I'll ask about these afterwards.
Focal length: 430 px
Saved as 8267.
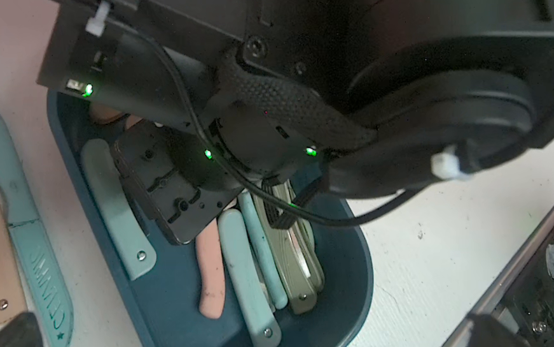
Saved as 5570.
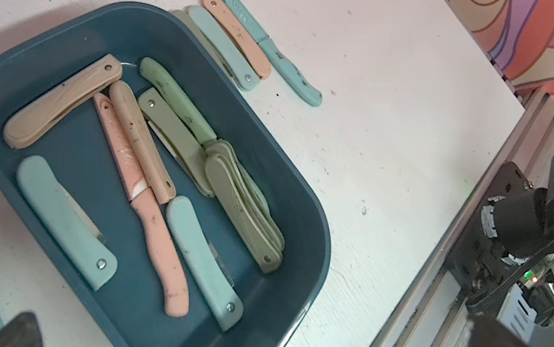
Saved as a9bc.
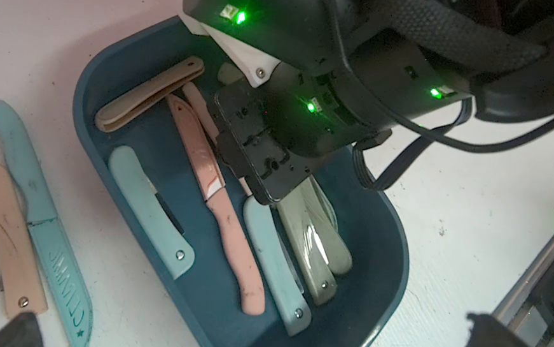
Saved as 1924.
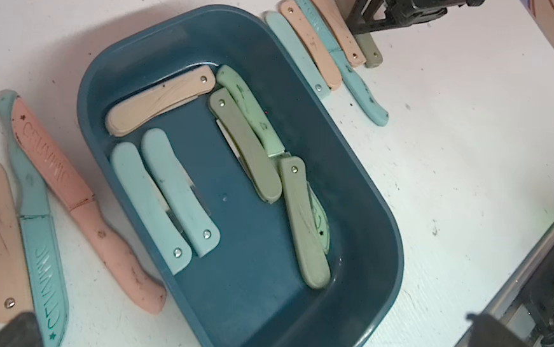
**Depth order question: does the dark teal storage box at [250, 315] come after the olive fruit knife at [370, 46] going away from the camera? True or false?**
false

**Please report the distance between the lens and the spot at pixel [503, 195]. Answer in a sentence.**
It's roughly 485 mm from the lens.

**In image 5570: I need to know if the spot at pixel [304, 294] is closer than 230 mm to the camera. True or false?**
false

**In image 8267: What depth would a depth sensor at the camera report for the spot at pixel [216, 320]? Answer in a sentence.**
It's roughly 321 mm from the lens.

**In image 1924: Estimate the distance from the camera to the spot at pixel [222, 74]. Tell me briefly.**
Somewhere near 358 mm.

